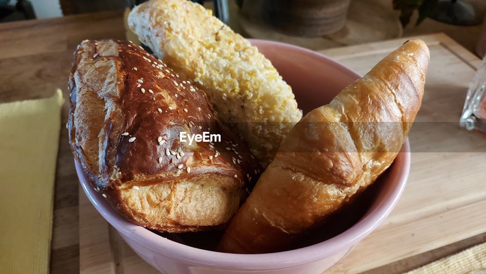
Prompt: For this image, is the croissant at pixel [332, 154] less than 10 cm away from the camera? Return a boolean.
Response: False

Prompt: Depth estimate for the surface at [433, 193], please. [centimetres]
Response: Around 33.3 cm

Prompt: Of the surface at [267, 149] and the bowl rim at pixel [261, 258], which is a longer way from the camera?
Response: The surface at [267, 149]

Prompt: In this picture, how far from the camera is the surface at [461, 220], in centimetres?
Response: Around 31.5 cm

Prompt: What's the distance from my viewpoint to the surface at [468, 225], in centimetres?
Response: Around 31.1 cm

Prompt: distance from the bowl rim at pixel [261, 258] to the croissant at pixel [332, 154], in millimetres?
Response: Around 66 mm

